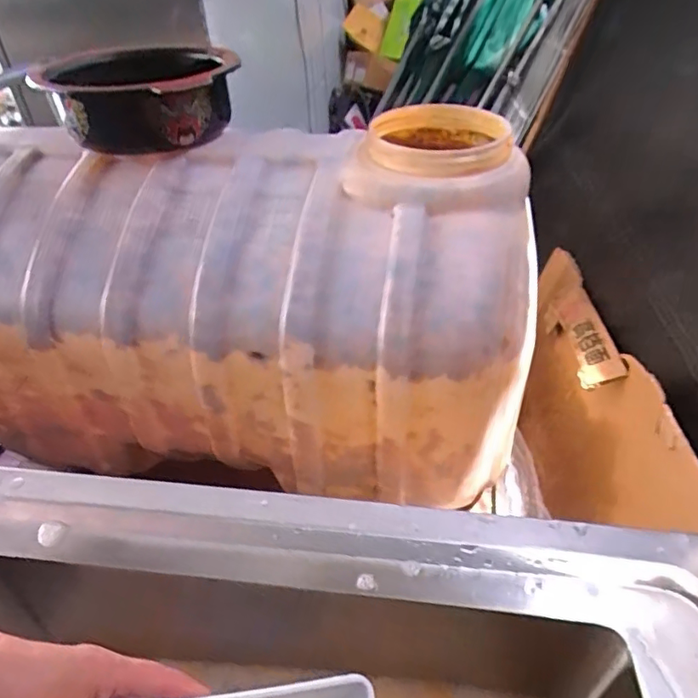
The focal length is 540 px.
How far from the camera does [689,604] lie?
0.397 meters

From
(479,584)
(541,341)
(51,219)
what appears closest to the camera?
(479,584)

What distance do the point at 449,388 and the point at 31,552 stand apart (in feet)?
1.810

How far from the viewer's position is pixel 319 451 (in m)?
0.931

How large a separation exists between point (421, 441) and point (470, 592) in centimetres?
47.2

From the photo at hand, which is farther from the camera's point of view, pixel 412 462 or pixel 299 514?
pixel 412 462

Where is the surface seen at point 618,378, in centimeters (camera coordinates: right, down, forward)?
(49.0, 5.4, 99.0)

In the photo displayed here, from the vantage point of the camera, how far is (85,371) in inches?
36.53

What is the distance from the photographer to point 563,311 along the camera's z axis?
130.5 cm

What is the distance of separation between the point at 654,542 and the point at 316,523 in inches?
10.62

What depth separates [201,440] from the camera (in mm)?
989

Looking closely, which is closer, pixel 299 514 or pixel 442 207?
pixel 299 514

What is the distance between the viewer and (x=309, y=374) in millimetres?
838

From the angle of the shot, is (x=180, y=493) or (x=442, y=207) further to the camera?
(x=442, y=207)

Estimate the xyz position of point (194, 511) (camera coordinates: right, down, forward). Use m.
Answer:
(-0.130, 0.137, 0.459)

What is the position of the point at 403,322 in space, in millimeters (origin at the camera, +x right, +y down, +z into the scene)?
(80, -39, 801)

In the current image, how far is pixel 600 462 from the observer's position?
1.056 meters

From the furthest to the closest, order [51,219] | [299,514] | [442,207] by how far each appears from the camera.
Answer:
[51,219]
[442,207]
[299,514]

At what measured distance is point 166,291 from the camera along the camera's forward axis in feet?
2.819

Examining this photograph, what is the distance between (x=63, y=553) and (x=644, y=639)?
1.440ft

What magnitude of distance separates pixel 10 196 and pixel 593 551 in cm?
107.1

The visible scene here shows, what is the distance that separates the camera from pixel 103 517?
0.457 meters

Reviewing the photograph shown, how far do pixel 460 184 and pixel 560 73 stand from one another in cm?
166.4
